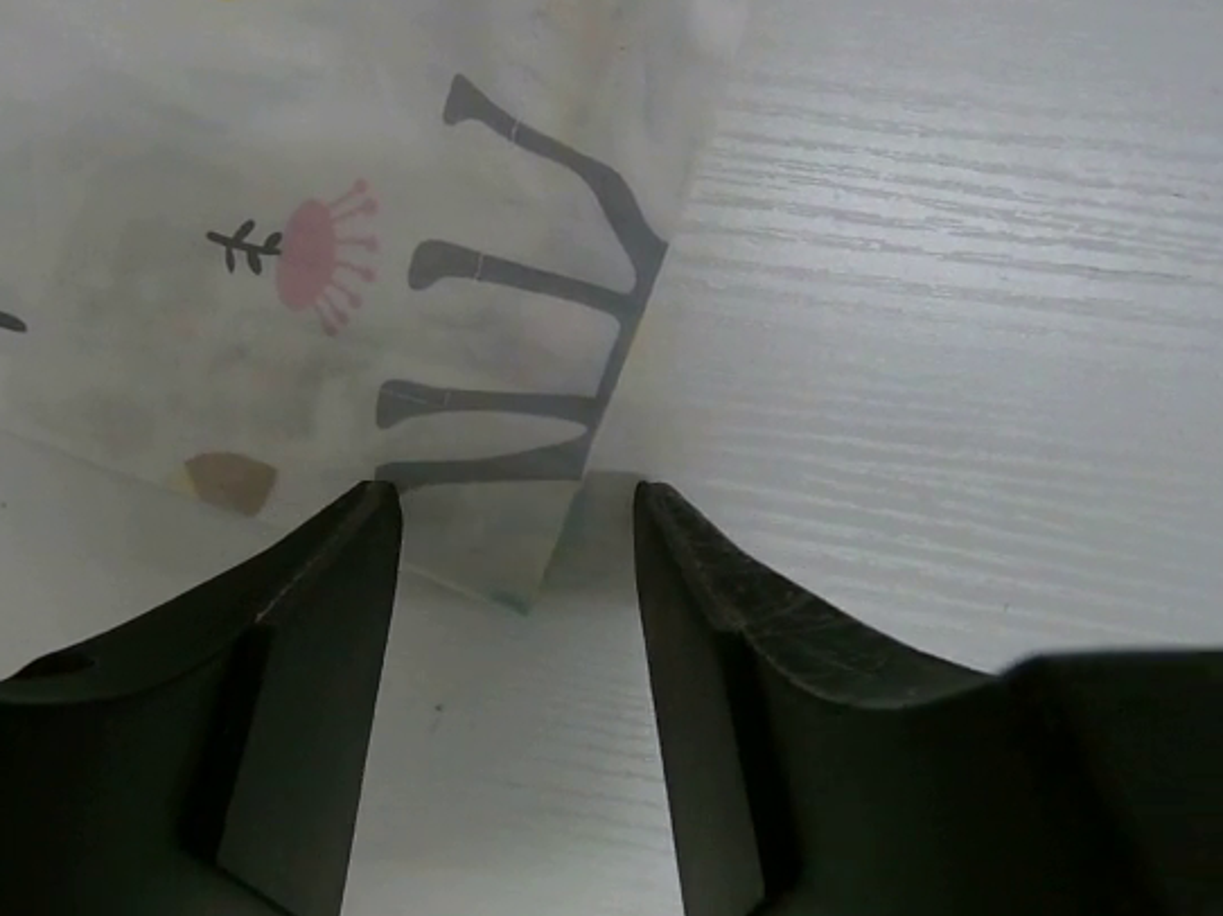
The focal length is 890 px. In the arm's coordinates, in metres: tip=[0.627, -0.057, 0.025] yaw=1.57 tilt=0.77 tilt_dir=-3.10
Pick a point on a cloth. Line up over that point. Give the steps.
Cloth: pixel (253, 174)
Spot straight below the gripper: (508, 499)
Gap right in the picture: about -0.040 m
Gap up in the picture: about 0.054 m
Picture right, in the arm's axes = (cos(yaw), sin(yaw)) = (cos(1.57), sin(1.57)) = (0.001, 1.000)
Picture up, in the arm's axes = (-sin(yaw), cos(yaw)) = (-1.000, 0.001)
Move = gap right * picture right + gap up * picture up = -0.040 * (0.001, 1.000) + 0.054 * (-1.000, 0.001) = (-0.054, -0.040) m
Target = tip + move = (0.627, -0.057) + (-0.054, -0.040) = (0.573, -0.097) m
Length of the move = sqrt((-0.054)^2 + (-0.040)^2) = 0.067 m
Already lined up (within 0.02 m)? 0.067 >= 0.02, so no
